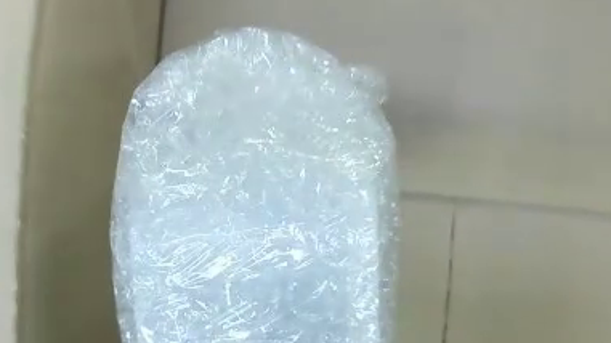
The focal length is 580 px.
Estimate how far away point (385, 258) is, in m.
0.097
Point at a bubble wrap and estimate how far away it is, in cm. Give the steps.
Pixel: (255, 228)
Edges: (119, 315), (393, 315)
Apparent size = 393 - 119 = 274 px
Real size ≈ 4.9 cm
Distance from the camera = focal length · real size / apparent size = 580 · 4.9 / 274 = 10.4 cm
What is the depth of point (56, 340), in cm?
15.7
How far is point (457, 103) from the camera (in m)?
0.214
